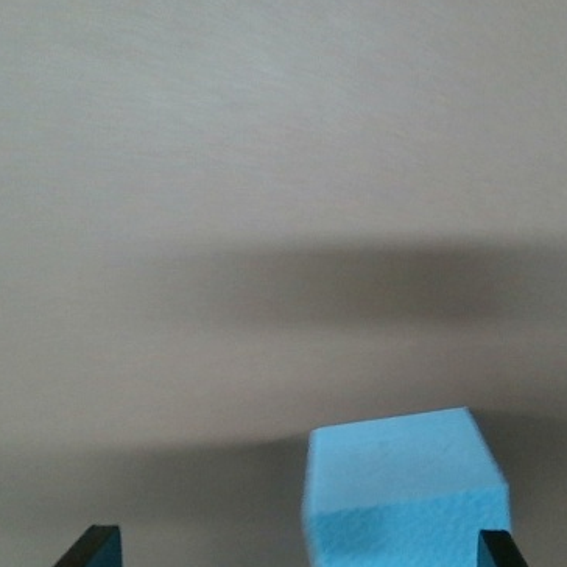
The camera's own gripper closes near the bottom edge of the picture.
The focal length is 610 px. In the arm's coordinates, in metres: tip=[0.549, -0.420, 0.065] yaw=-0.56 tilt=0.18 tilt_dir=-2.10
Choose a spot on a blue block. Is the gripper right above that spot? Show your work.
Blue block: at (401, 539)
Going straight down, the gripper lands at: (304, 503)
Offset right in the picture ~ 0.028 m
Offset up in the picture ~ -0.006 m
Picture right, in the arm's axes = (cos(yaw), sin(yaw)) = (cos(-0.56), sin(-0.56)) = (0.847, -0.531)
Picture up, in the arm's axes = (-sin(yaw), cos(yaw)) = (0.531, 0.847)
Move = offset right * picture right + offset up * picture up = 0.028 * (0.847, -0.531) + (-0.006) * (0.531, 0.847) = (0.021, -0.020) m
Goal = tip + move = (0.549, -0.420) + (0.021, -0.020) = (0.570, -0.440) m
Distance to move = sqrt(0.021**2 + (-0.020)**2) = 0.029 m
Lined up (within 0.02 m)? 0.029 >= 0.02, so no
